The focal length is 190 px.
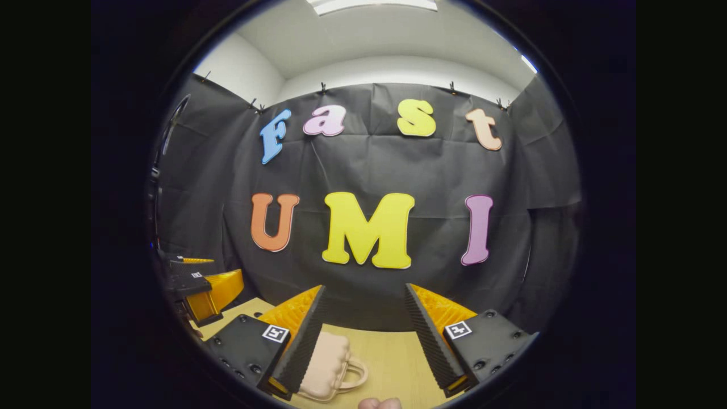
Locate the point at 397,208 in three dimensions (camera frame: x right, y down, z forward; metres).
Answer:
(0.133, -0.053, 0.660)

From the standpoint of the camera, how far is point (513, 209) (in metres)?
0.565

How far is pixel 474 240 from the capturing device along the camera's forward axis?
0.587 metres

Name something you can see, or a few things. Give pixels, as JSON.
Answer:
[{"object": "pale pink suitcase", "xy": [329, 361]}]

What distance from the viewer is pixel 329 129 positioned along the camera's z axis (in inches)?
28.97

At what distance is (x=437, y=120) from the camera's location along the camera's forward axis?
0.642 meters

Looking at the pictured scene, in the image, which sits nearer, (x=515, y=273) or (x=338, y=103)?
(x=515, y=273)

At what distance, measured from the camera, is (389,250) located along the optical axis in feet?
2.170

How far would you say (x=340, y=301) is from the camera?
716mm

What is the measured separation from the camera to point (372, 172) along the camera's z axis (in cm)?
68.2

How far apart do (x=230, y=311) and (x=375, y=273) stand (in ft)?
2.379

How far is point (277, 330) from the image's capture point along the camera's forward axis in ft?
0.227

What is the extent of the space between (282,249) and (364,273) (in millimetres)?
376

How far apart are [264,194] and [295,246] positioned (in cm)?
31.2

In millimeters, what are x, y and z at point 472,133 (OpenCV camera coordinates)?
(476, -424, 609)

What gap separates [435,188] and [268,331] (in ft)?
2.222

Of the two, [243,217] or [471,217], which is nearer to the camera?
[471,217]
